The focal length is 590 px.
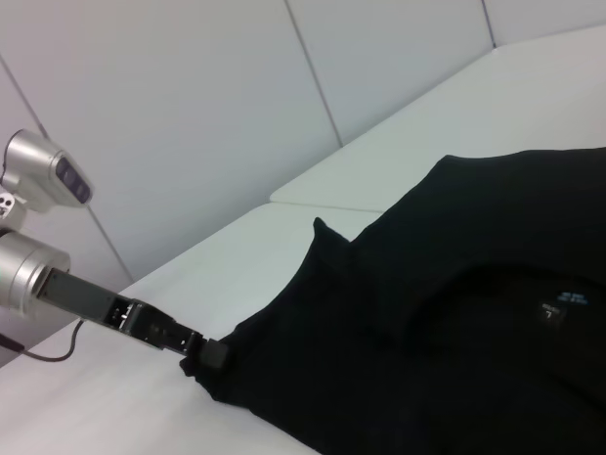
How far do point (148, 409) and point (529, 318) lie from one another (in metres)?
0.306

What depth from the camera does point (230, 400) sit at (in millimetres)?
439

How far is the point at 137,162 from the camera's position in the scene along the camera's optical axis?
82.3 centimetres

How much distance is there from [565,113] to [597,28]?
0.378m

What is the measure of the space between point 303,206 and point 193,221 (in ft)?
0.627

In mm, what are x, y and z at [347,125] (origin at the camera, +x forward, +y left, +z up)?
(983, -74, 169)

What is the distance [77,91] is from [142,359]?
1.273 ft

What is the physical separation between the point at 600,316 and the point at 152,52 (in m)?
0.661

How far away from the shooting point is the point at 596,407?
300 millimetres

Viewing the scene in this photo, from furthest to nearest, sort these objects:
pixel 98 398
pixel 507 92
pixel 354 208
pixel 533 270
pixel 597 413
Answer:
pixel 507 92
pixel 354 208
pixel 98 398
pixel 533 270
pixel 597 413

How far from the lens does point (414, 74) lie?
103.8 centimetres

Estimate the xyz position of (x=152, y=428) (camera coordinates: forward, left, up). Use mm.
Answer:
(461, 115, -154)

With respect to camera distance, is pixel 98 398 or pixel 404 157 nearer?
pixel 98 398

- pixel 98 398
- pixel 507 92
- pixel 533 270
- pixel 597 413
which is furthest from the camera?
pixel 507 92

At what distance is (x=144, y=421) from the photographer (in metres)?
0.475

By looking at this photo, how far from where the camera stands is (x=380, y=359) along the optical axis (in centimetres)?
40.8

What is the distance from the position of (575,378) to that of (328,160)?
0.635 metres

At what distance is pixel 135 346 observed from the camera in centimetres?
60.4

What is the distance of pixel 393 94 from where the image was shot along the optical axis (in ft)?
3.349

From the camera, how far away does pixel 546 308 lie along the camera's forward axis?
0.372m

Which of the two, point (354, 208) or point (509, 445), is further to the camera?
point (354, 208)

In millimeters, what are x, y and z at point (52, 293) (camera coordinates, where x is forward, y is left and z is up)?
(444, 185, -48)

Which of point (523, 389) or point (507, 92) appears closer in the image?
point (523, 389)
